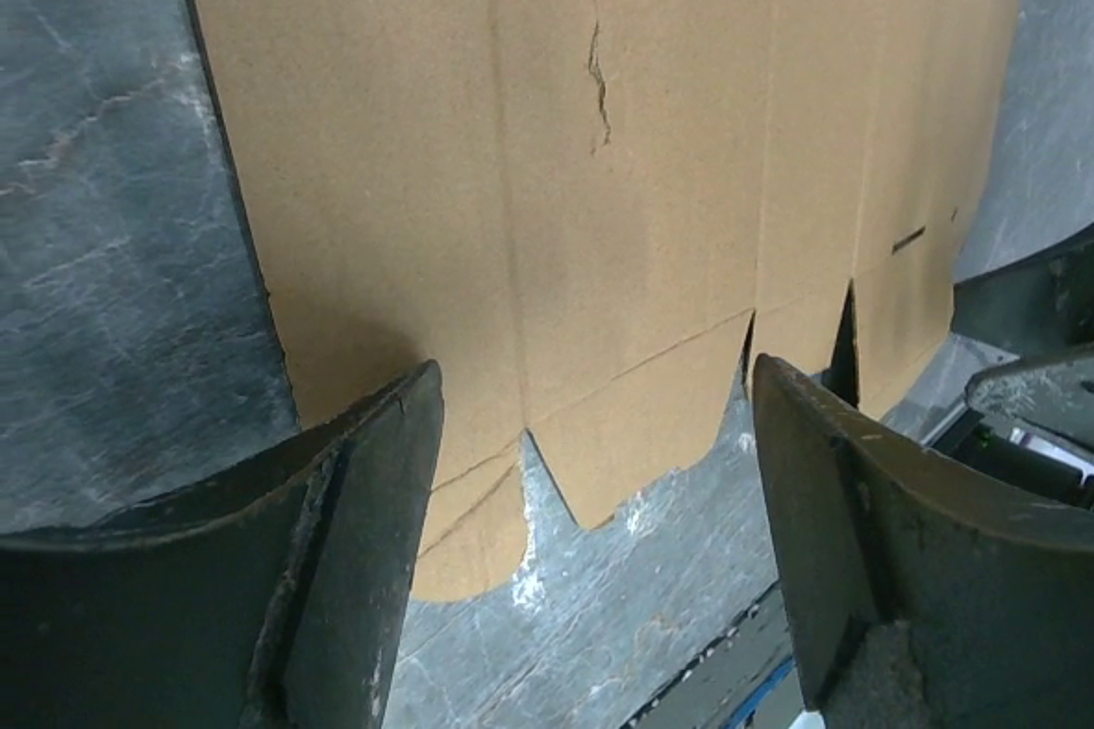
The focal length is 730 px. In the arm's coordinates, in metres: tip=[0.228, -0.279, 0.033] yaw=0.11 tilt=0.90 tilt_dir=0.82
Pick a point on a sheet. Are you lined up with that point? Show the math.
Sheet: pixel (611, 119)
Going straight down, the gripper lands at: (511, 344)
Gap right in the picture ≈ 0.029 m
Gap up in the picture ≈ 0.049 m
Picture right, in the arm's axes = (cos(yaw), sin(yaw)) = (cos(0.11), sin(0.11)) = (0.994, 0.110)
Picture up, in the arm's axes = (-sin(yaw), cos(yaw)) = (-0.110, 0.994)
Move = gap right × picture right + gap up × picture up = 0.029 × (0.994, 0.110) + 0.049 × (-0.110, 0.994) = (0.023, 0.052) m
New position = tip + move = (0.228, -0.279) + (0.023, 0.052) = (0.251, -0.227) m
Length of the move = √(0.023² + 0.052²) = 0.057 m
Lined up (within 0.02 m)? 0.057 ≥ 0.02, so no
